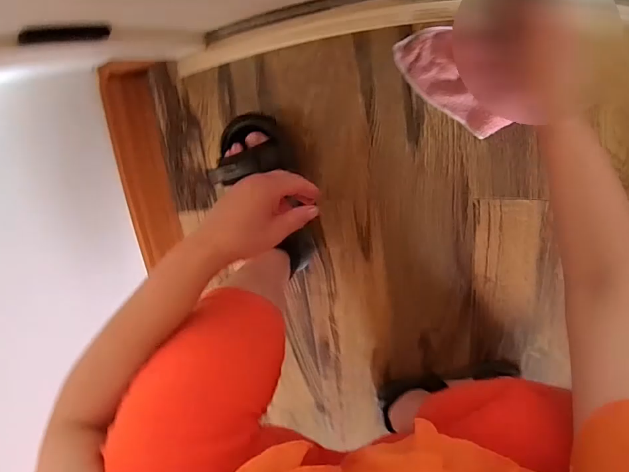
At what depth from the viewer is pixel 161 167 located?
0.623m

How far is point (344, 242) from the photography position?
57.6cm

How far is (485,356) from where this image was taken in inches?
21.72

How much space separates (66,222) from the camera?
1.656 ft

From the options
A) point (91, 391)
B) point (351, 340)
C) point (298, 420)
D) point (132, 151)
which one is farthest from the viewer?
point (298, 420)

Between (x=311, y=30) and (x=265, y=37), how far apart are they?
0.219 feet

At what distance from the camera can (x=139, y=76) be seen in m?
0.564

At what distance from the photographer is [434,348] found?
57.7cm

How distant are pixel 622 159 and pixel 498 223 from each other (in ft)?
0.633

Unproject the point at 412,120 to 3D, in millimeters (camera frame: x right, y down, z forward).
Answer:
(122, -146, 484)

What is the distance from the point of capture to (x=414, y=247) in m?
0.540

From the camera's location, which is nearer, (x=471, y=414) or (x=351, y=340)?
(x=471, y=414)

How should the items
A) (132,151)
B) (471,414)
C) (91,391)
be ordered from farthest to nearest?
(132,151) → (471,414) → (91,391)

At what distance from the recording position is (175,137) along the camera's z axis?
0.612 meters

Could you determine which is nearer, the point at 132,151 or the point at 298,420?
the point at 132,151

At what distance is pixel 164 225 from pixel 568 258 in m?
0.572

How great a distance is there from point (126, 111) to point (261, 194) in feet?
1.172

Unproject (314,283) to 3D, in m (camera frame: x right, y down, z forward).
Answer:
(0.000, 0.072, 0.619)

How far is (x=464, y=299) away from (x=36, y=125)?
653 millimetres

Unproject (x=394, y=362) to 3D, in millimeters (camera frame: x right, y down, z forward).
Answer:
(129, 197, 616)

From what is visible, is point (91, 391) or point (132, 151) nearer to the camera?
point (91, 391)

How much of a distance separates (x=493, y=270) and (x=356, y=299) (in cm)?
20.9

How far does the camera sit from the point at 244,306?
1.212ft
